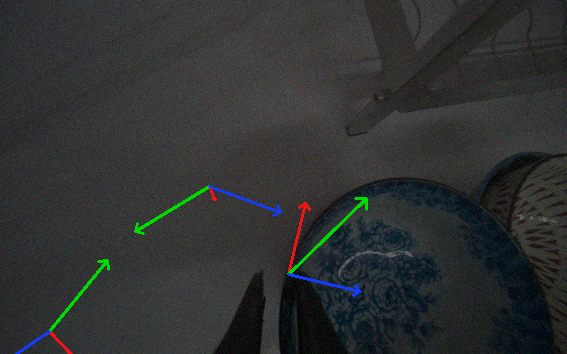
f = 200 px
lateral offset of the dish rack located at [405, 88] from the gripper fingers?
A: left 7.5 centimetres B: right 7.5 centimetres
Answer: B: right 7.5 centimetres
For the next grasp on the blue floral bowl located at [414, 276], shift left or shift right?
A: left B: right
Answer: B: right
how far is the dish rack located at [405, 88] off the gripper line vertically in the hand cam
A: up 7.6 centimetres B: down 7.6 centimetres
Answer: A: up 7.6 centimetres
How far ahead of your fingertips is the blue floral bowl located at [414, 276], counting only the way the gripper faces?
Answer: 1.5 centimetres
